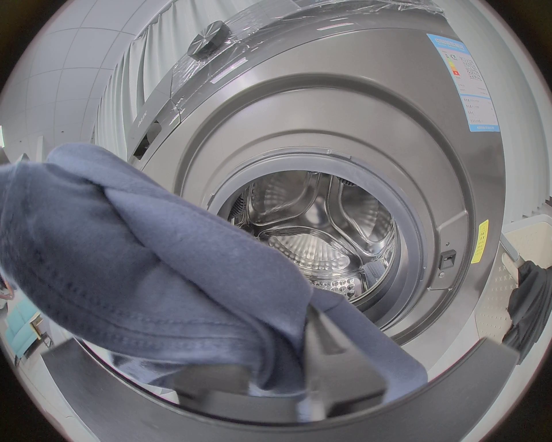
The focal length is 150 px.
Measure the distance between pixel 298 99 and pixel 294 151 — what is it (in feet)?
0.167

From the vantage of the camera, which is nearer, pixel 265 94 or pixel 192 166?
pixel 265 94

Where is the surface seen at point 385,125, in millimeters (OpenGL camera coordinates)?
(95, 83, -99)

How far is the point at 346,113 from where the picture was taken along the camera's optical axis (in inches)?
4.25

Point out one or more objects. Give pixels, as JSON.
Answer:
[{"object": "cloth", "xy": [172, 277]}]

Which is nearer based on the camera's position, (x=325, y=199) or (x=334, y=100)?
(x=334, y=100)

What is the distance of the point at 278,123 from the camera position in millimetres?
133

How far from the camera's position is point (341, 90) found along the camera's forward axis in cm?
9.9

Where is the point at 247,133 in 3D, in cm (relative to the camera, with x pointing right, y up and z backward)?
(-3.2, 9.4, -14.7)

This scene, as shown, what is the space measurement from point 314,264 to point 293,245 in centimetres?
9.7

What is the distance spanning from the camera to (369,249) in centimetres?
42.0

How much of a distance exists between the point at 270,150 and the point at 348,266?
0.461 metres

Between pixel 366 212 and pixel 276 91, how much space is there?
39.8cm

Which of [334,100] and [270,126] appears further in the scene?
[270,126]

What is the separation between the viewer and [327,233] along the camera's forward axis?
44.7 cm

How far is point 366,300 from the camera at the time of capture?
227mm

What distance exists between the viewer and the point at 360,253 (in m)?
0.438

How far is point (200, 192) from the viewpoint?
0.200 meters
